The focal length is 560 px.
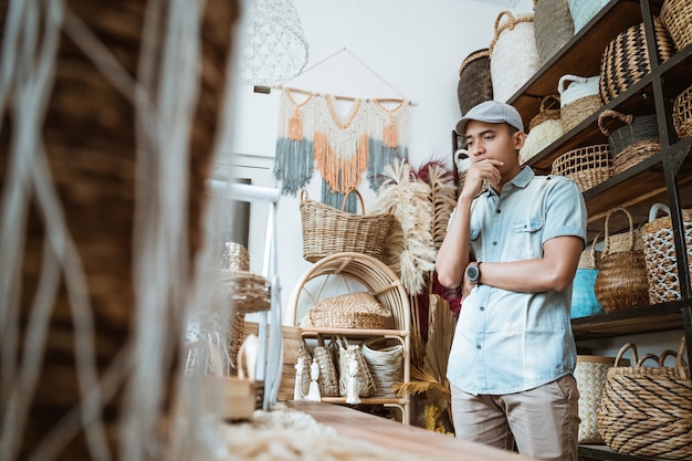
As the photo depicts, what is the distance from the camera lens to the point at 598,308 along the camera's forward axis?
2.15 m

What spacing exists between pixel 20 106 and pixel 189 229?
0.08 m

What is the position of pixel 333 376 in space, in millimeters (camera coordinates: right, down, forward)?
(-57, 652, 2500)

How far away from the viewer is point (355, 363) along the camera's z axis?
8.06 feet

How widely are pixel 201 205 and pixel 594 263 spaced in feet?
7.31

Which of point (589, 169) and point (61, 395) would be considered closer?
point (61, 395)

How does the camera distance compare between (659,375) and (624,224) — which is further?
(624,224)

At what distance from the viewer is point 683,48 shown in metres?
1.71

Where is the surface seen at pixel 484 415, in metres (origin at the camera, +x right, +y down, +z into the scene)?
(0.33, 0.44, 1.32)

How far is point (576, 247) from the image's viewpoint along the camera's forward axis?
1297mm

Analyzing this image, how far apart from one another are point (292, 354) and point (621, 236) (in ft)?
5.14

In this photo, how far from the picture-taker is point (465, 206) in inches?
57.4

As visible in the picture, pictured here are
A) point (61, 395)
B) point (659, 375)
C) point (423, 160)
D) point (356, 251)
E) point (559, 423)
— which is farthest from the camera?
point (423, 160)

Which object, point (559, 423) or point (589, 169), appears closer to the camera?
point (559, 423)

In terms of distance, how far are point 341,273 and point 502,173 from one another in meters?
1.59

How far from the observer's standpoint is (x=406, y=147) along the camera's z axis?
3.27m

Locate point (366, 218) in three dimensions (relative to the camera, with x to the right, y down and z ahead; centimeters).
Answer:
(10, -6, 274)

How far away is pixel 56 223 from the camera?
0.21 m

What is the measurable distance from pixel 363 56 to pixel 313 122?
56cm

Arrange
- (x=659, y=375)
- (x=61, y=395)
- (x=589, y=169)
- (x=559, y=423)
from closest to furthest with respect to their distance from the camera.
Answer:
(x=61, y=395) < (x=559, y=423) < (x=659, y=375) < (x=589, y=169)

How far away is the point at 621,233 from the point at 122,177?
7.71 feet

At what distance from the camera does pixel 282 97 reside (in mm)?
3174

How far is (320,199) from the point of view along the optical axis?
3.09 meters
